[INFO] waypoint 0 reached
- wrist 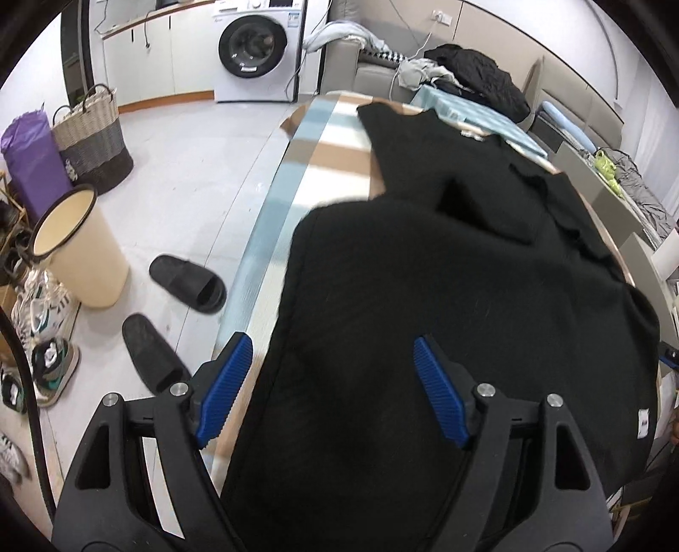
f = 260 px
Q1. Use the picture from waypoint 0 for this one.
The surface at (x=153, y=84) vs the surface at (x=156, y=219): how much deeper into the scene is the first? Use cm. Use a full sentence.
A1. From the viewpoint, the surface at (x=153, y=84) is farther than the surface at (x=156, y=219) by approximately 60.7 centimetres.

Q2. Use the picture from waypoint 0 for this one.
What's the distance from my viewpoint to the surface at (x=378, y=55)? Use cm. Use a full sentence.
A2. The z-distance from the camera to the surface at (x=378, y=55) is 134.6 centimetres.

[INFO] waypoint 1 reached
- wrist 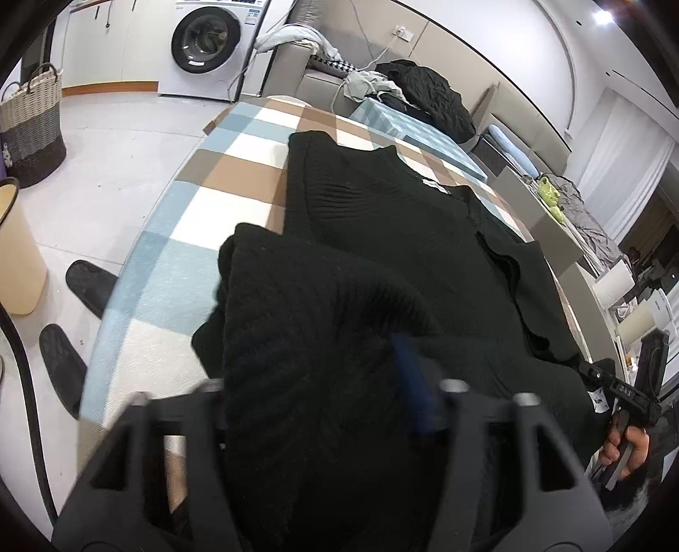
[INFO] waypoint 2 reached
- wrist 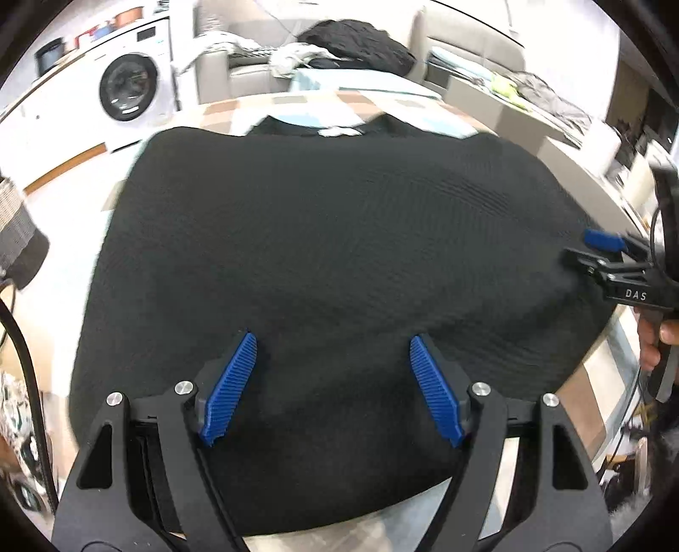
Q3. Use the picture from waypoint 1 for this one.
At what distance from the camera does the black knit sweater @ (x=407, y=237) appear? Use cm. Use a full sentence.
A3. Relative to the camera, the black knit sweater @ (x=407, y=237) sits at a depth of 26.2 centimetres.

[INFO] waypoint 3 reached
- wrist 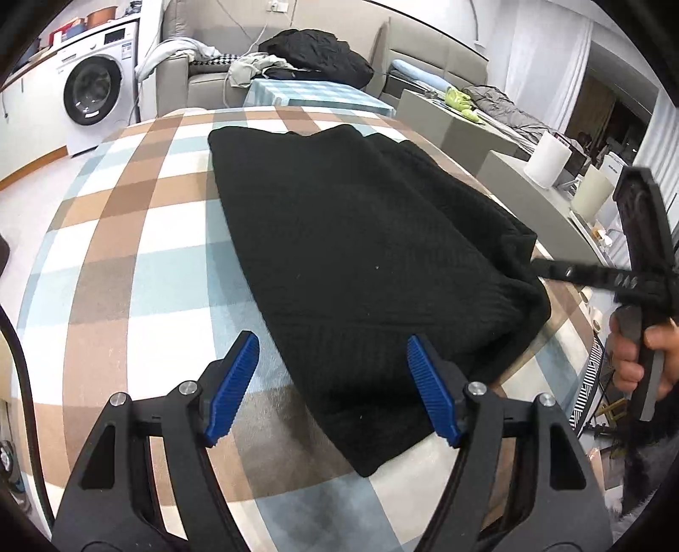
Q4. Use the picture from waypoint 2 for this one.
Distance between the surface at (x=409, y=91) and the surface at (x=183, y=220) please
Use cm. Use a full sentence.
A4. Going straight from the surface at (x=409, y=91) to the surface at (x=183, y=220) covers 129.5 centimetres.

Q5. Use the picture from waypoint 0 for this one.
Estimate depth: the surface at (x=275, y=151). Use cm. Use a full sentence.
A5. The camera sees the surface at (x=275, y=151) at a depth of 126.7 centimetres.

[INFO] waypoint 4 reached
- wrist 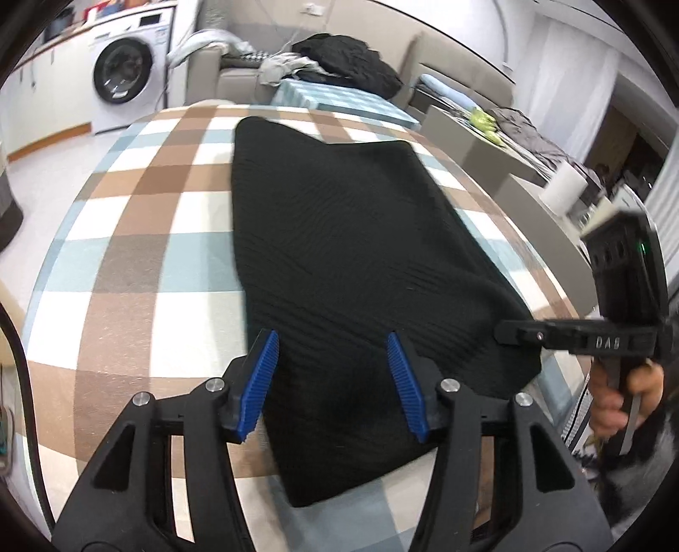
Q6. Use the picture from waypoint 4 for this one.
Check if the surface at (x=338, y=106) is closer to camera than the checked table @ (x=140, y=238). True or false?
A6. false

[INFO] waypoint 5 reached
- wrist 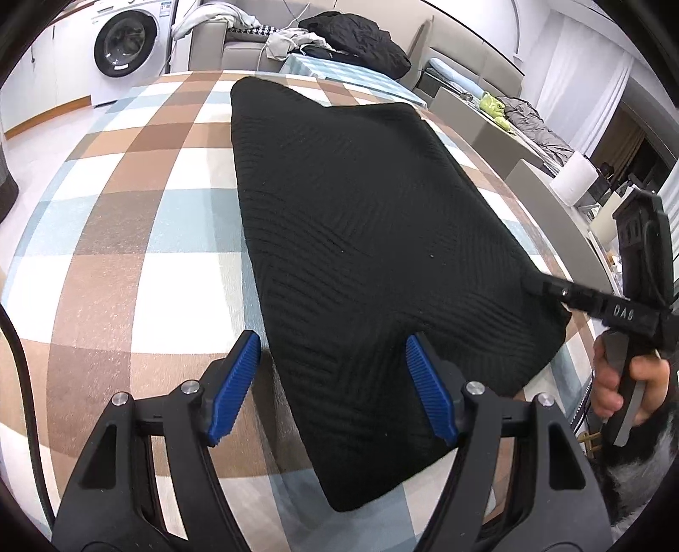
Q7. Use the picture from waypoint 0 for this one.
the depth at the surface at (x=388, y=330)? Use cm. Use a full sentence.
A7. The estimated depth of the surface at (x=388, y=330) from the camera is 15.4 centimetres.

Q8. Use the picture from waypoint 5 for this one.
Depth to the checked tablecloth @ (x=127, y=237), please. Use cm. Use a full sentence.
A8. In camera coordinates, the checked tablecloth @ (x=127, y=237) has a depth of 14.8 centimetres.

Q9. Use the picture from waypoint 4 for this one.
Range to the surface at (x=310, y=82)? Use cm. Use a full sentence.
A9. The surface at (x=310, y=82) has a depth from the camera of 134.5 centimetres.

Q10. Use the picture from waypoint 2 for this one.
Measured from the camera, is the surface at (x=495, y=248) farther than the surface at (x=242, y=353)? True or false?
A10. true

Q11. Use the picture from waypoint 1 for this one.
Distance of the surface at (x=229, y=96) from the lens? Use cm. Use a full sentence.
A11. Looking through the camera, the surface at (x=229, y=96) is about 149.4 centimetres away.

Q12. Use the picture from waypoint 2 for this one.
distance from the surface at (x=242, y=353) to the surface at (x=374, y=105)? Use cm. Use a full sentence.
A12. The estimated distance from the surface at (x=374, y=105) to the surface at (x=242, y=353) is 52.5 centimetres.

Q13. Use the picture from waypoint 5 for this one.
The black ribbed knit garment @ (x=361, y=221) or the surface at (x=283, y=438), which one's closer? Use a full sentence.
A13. Of the surface at (x=283, y=438) and the black ribbed knit garment @ (x=361, y=221), the lower depth value goes to the surface at (x=283, y=438).

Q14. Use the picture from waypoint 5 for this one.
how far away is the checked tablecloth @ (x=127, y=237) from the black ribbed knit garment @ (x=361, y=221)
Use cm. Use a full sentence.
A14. Taking depth into account, the black ribbed knit garment @ (x=361, y=221) and the checked tablecloth @ (x=127, y=237) are 17.7 centimetres apart.

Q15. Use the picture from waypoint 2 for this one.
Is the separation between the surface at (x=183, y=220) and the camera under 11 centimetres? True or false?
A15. false

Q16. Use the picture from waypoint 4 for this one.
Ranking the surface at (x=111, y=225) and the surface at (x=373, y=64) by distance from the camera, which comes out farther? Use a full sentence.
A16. Measured from the camera, the farther of the surface at (x=111, y=225) and the surface at (x=373, y=64) is the surface at (x=373, y=64).

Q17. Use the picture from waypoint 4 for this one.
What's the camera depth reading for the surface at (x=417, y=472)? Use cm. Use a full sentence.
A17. The surface at (x=417, y=472) is at a depth of 13.7 centimetres.

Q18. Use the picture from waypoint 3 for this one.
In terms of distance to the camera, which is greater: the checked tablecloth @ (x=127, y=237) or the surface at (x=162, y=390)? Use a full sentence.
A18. Between the surface at (x=162, y=390) and the checked tablecloth @ (x=127, y=237), the one that lies farther from the camera is the checked tablecloth @ (x=127, y=237).

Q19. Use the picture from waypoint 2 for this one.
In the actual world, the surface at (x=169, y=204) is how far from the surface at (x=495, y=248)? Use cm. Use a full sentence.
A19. Measured point to point, the surface at (x=169, y=204) and the surface at (x=495, y=248) are 25.5 centimetres apart.

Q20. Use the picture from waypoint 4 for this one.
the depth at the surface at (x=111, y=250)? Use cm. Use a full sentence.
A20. The range from the camera to the surface at (x=111, y=250) is 18.3 centimetres.

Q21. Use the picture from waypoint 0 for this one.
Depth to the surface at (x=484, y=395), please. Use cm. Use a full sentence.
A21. Looking through the camera, the surface at (x=484, y=395) is about 6.5 centimetres away.

